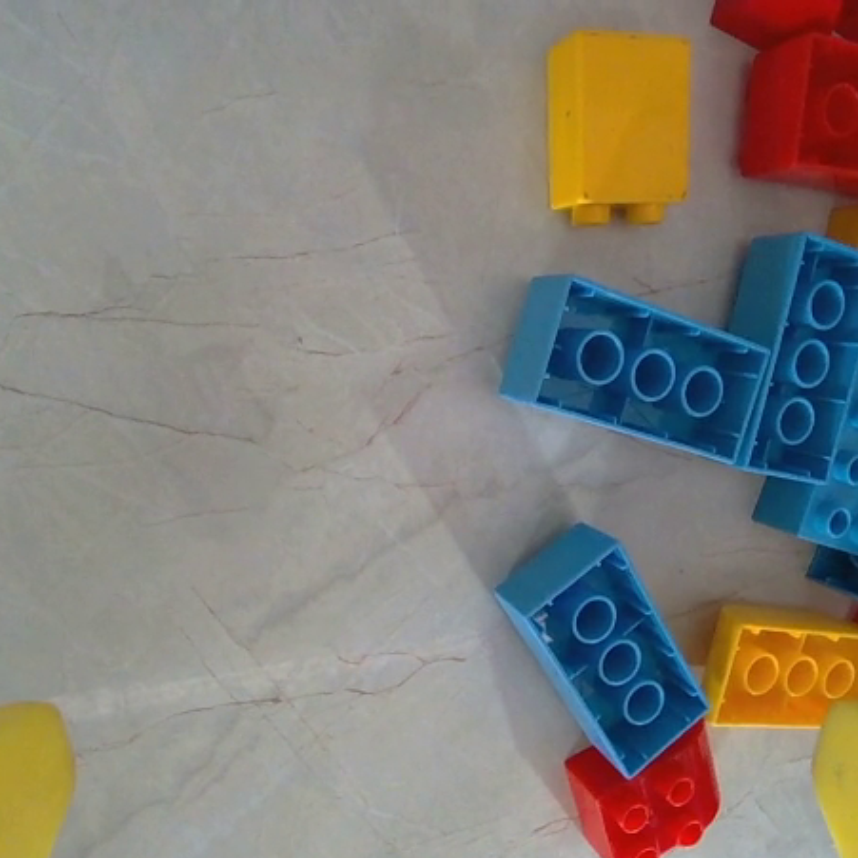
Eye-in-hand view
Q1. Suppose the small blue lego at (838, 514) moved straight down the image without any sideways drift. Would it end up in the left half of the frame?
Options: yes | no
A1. no

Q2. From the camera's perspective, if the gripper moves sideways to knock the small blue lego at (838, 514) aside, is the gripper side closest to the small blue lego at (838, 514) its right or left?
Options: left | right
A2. right

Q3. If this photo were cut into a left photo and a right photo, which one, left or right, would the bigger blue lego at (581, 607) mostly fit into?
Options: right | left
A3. right

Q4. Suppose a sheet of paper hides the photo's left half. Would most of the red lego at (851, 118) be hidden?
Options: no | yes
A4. no

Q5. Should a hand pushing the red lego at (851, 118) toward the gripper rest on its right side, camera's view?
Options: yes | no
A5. yes

